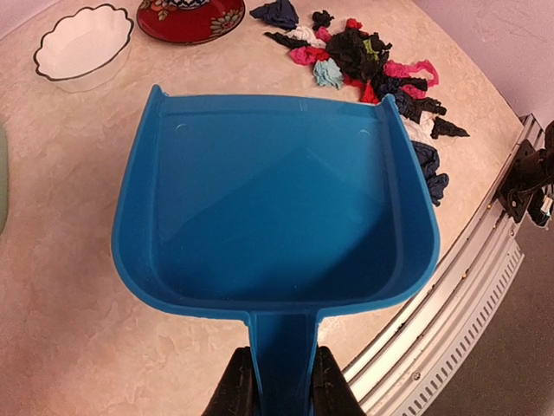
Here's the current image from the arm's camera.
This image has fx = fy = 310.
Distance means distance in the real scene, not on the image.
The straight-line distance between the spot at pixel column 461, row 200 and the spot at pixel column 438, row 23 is forty-six centimetres.
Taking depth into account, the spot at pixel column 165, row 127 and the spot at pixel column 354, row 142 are nine centimetres apart.
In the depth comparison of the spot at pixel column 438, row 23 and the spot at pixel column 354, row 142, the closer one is the spot at pixel column 354, row 142.
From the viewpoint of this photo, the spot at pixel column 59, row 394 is twenty-three centimetres away.
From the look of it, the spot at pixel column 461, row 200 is thirty-nine centimetres from the camera.
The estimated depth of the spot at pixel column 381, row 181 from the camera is thirteen centimetres.
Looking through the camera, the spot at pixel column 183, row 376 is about twenty-six centimetres away.
